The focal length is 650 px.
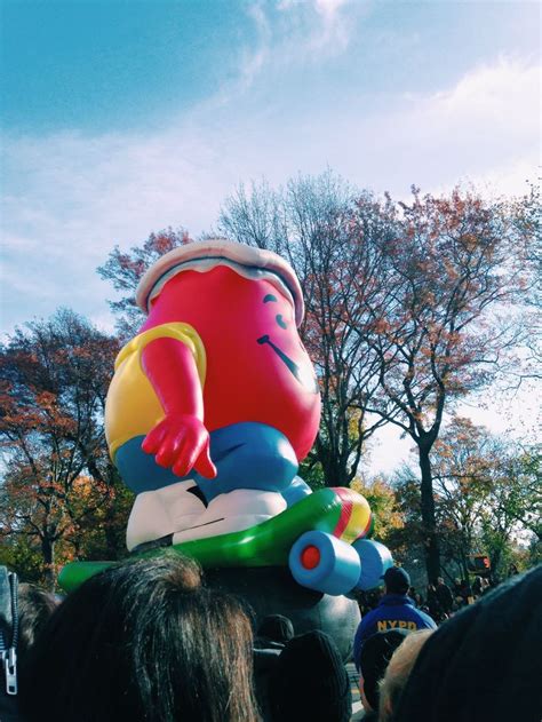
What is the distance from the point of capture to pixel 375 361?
1466 centimetres

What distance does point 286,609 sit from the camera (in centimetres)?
525

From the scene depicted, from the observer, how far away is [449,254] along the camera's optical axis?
14359mm

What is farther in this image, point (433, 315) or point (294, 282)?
point (433, 315)

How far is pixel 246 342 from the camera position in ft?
20.0

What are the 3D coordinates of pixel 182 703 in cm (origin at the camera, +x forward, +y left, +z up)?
(121, 16, -63)

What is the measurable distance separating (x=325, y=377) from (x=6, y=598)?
12.5m

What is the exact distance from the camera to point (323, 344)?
14172 millimetres

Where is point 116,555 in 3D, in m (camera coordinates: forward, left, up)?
(19.25, 4.57, -5.73)

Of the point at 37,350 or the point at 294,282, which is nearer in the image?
the point at 294,282

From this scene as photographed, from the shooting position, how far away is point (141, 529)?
5941 millimetres

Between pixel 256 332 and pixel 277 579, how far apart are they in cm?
223

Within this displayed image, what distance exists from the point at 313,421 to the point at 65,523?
519 inches

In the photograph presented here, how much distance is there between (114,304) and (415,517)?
1036 cm

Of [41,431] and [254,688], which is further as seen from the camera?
[41,431]

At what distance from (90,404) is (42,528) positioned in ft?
11.7

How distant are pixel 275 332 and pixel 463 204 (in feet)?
31.1

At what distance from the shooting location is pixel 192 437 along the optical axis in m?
4.68

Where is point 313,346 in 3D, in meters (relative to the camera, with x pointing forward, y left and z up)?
(14.37, -0.94, 0.33)

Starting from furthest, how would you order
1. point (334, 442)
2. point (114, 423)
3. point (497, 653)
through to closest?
point (334, 442) → point (114, 423) → point (497, 653)

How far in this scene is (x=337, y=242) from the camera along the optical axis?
14016 mm

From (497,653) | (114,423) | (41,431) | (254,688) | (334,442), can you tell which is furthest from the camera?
(41,431)

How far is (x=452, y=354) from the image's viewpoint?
14656 millimetres
